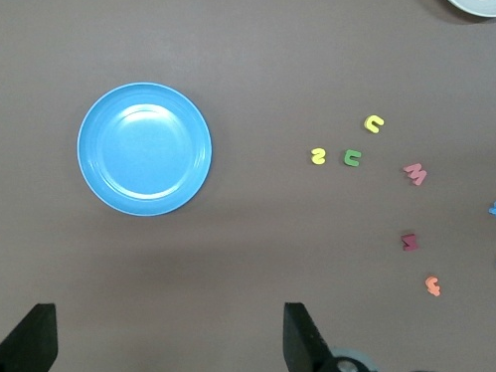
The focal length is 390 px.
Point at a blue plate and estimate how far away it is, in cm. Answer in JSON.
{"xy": [145, 150], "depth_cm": 58.4}
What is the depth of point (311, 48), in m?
0.577
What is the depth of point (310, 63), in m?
0.579
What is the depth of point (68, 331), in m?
0.626
